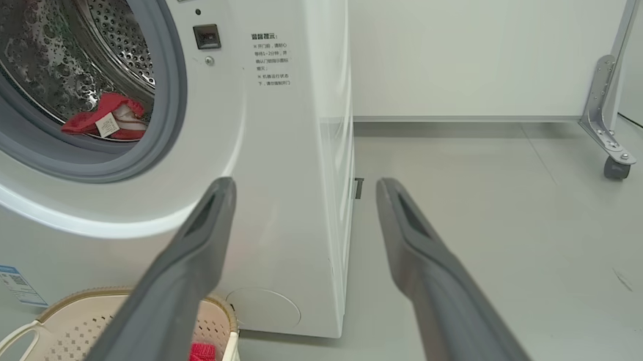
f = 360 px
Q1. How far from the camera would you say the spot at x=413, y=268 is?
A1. Approximately 3.2 in.

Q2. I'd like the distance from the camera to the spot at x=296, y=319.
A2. 19.7 in from the camera.

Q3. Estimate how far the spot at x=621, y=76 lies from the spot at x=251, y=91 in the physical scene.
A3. Straight line: 36.0 in.

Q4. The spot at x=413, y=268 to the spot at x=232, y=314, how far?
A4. approx 15.2 in

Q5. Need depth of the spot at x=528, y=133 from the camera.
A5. The spot at x=528, y=133 sits about 38.4 in away.

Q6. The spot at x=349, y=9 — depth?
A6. Roughly 31.1 in from the viewpoint.

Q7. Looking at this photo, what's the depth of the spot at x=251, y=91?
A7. 11.7 in.

